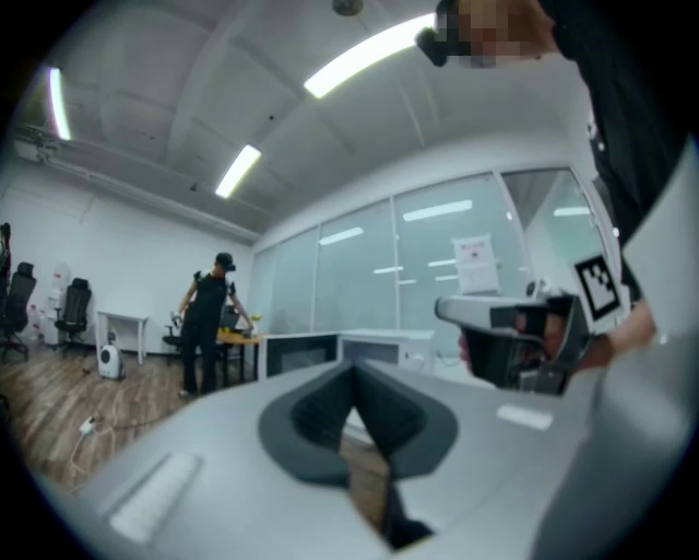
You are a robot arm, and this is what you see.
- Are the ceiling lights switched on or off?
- The ceiling lights are switched on.
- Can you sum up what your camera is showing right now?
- A fisheye view of a bright room with a wooden floor and glass partition, where one person in dark clothes stands by a table in the background and another is close by on the right holding a gripper-like device.
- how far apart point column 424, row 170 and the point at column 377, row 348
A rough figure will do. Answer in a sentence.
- Point column 424, row 170 and the point at column 377, row 348 sit about 1.8 m from each other.
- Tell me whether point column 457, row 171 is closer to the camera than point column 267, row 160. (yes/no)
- yes
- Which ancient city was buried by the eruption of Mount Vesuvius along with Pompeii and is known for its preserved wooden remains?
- That city was Herculaneum, buried in AD 79.
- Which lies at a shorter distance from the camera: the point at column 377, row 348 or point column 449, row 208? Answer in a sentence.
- Looking at the point at column 377, row 348 and point column 449, row 208, the camera sits closer to the point at column 377, row 348.
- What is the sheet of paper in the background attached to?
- The glass partition
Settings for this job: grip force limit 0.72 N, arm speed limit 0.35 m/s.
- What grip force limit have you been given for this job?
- 0.72 N
